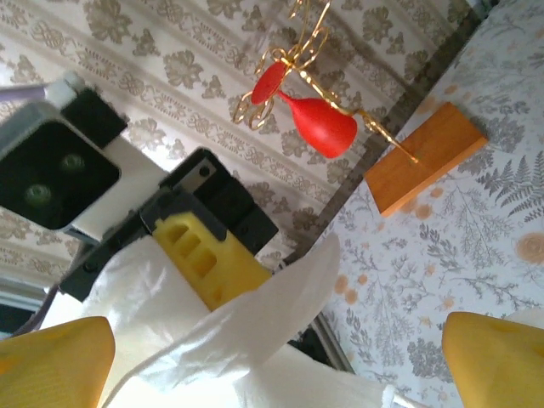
[request] What distance separates the wooden block near x=446, y=139 from the camera (mm)?
[reply] 573 millimetres.
[request] I need the length of the wooden block near x=446, y=139. Report lengths in mm.
[reply] 208 millimetres.
